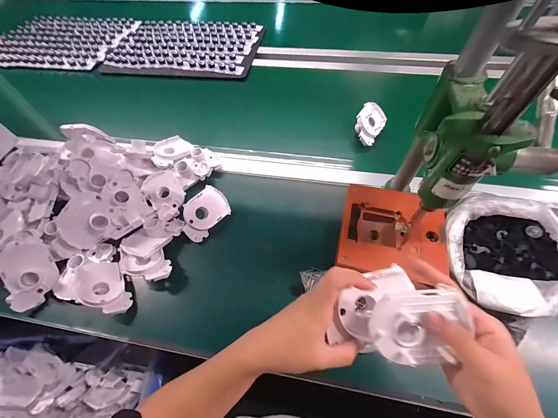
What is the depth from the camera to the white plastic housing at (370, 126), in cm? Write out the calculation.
Opposite edges: (380, 107), (359, 140)
True span across the line of sight: about 9.3 cm
Span in pixels = sqrt((380 - 359)^2 + (140 - 107)^2) = 39 px
Focal length: about 250 px
Distance from the camera = focal length * true span / span in pixels = 250 * 9.3 / 39 = 59.6 cm
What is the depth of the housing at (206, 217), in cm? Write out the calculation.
Opposite edges: (182, 231), (223, 194)
True span across the line of sight: about 10.6 cm
Span in pixels = sqrt((223 - 182)^2 + (231 - 194)^2) = 55 px
Distance from the camera = focal length * true span / span in pixels = 250 * 10.6 / 55 = 48.2 cm
